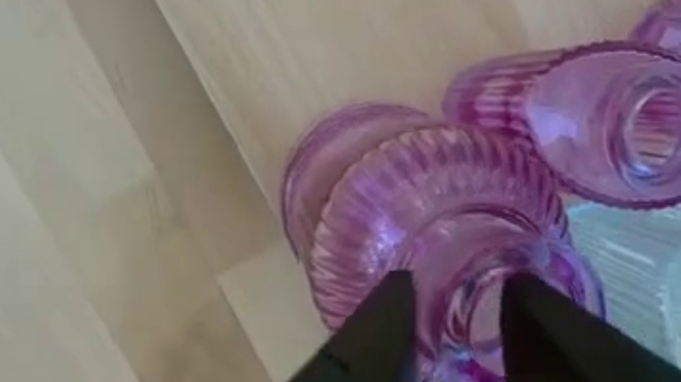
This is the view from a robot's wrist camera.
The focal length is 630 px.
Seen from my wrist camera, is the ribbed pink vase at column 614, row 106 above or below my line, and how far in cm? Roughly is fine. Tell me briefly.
2 centimeters up in the tool frame.
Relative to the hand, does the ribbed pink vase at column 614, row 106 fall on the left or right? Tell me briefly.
Hmm, right.
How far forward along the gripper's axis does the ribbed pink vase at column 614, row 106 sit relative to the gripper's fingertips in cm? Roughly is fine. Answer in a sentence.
I'd say 7 centimeters.
